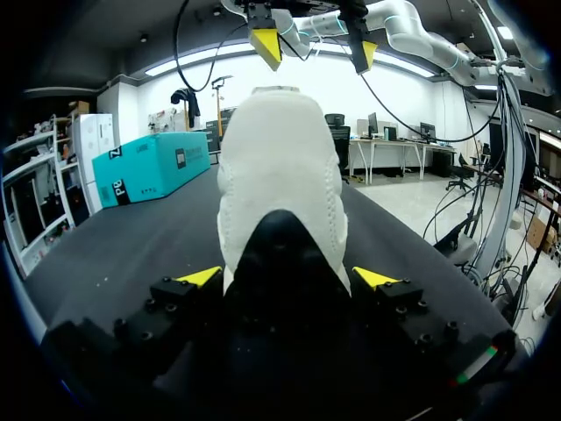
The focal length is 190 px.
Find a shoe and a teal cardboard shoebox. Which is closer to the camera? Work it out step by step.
Shoe: pixel (279, 160), depth ≈ 6.5 cm
Teal cardboard shoebox: pixel (146, 168), depth ≈ 34.2 cm
Compare the depths: 6.5 < 34.2
Answer: shoe
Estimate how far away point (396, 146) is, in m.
3.14
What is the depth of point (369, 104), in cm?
292.7
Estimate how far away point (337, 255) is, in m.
0.07
